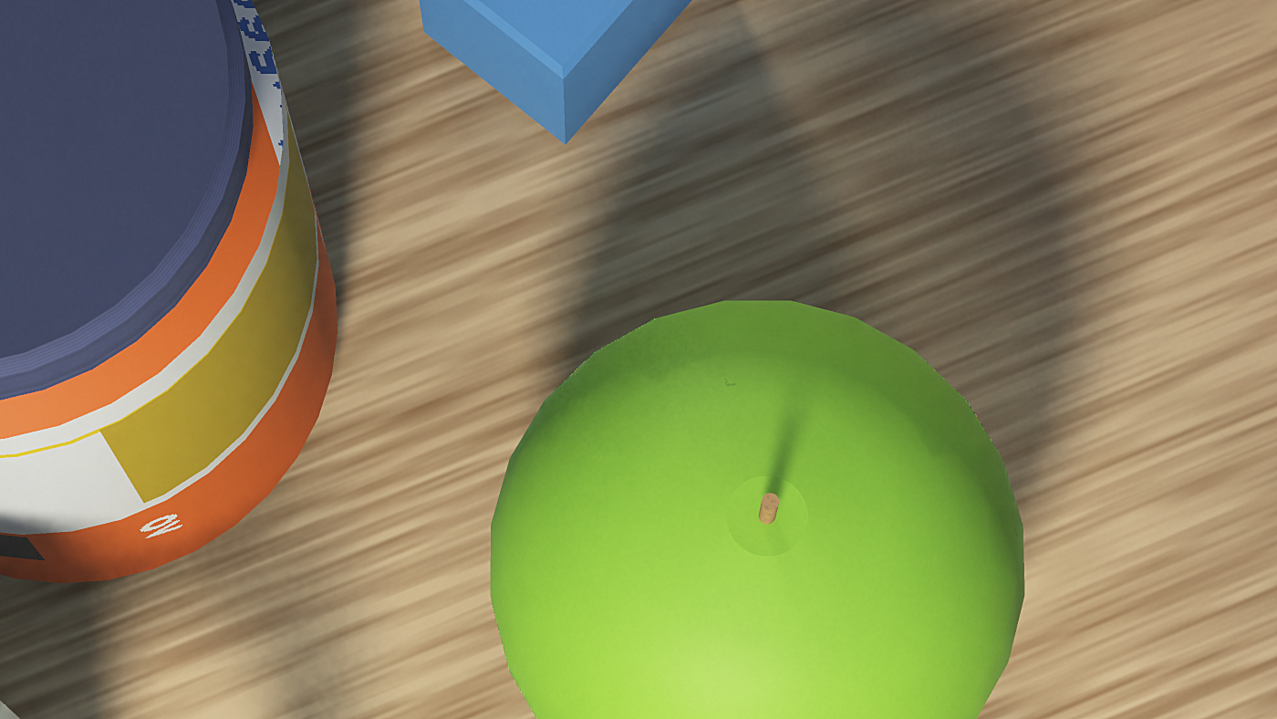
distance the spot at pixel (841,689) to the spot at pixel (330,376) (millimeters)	119
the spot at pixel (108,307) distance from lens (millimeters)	467
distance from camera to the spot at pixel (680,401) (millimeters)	525
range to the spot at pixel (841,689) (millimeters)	517
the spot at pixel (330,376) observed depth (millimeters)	592
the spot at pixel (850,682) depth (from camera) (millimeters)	517
